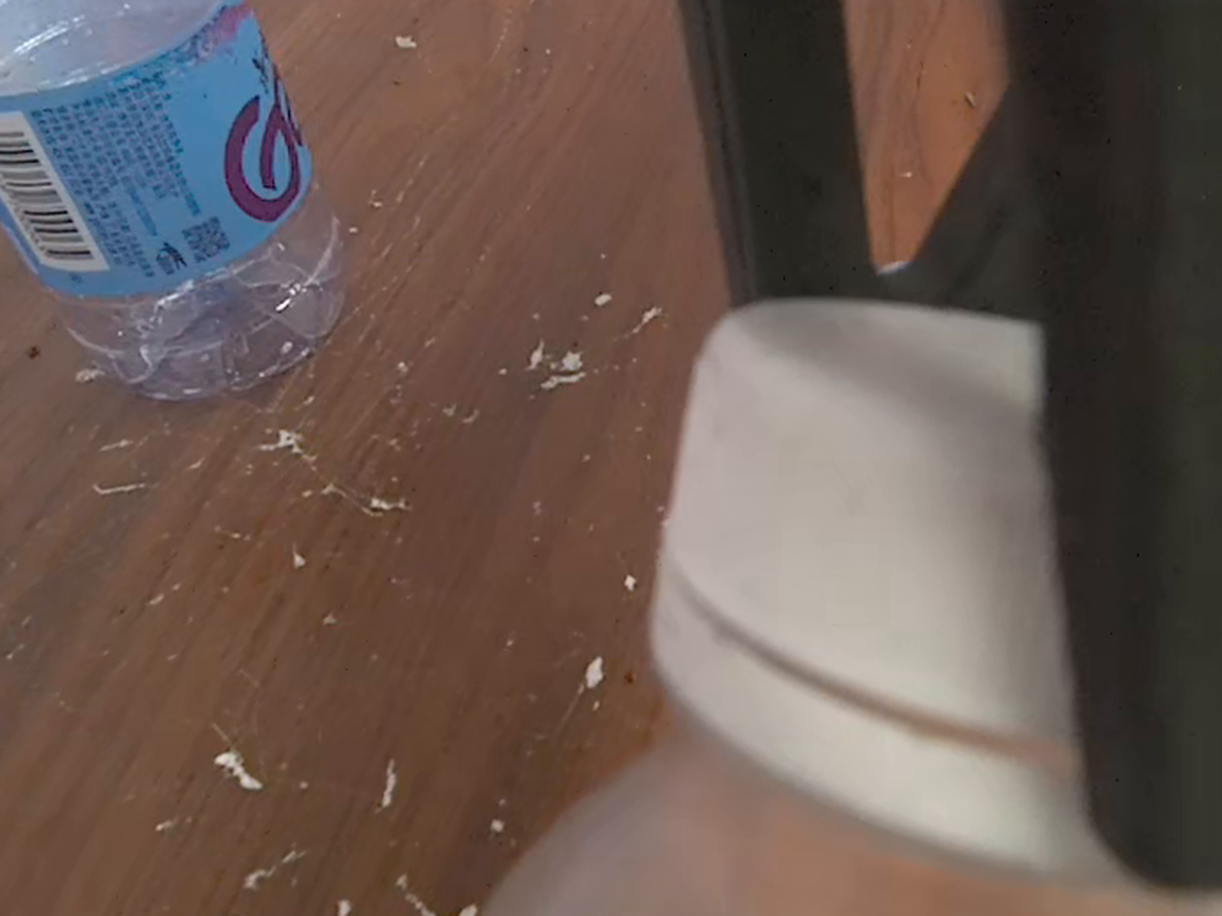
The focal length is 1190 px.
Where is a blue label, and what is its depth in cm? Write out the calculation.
Location: (147, 163)
Opposite edges: (98, 77), (176, 286)
Size in pixels = sqrt((176 - 98)^2 + (286 - 77)^2) = 223 px
Real size ≈ 4.6 cm
Depth = focal length * real size / size in pixels = 1190 * 4.6 / 223 = 24.5 cm
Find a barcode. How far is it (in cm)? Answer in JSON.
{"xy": [18, 172], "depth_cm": 25.5}
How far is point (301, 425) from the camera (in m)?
0.296
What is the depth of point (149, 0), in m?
0.242
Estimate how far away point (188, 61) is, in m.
0.251
